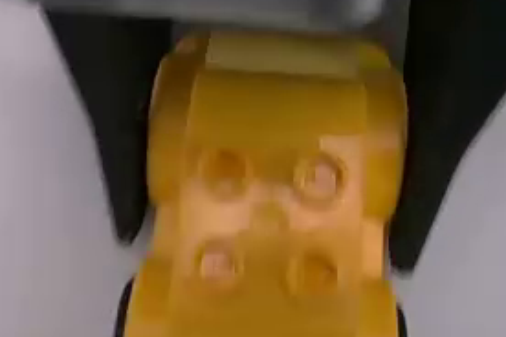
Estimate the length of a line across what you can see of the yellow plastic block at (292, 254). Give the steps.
Physical size ≈ 4.6 cm
Opposite edges: (153, 247), (383, 259)
Apparent size = sqrt((383 - 153)^2 + (259 - 247)^2) = 230 px
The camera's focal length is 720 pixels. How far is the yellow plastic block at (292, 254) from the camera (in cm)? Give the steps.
Depth = focal length * physical size / apparent size = 720 * 4.6 / 230 = 14.4 cm
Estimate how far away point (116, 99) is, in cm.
14.9
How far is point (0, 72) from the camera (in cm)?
19.5
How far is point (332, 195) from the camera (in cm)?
13.5
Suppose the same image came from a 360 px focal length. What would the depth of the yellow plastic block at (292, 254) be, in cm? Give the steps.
Depth = focal length * physical size / apparent size = 360 * 4.6 / 230 = 7.2 cm
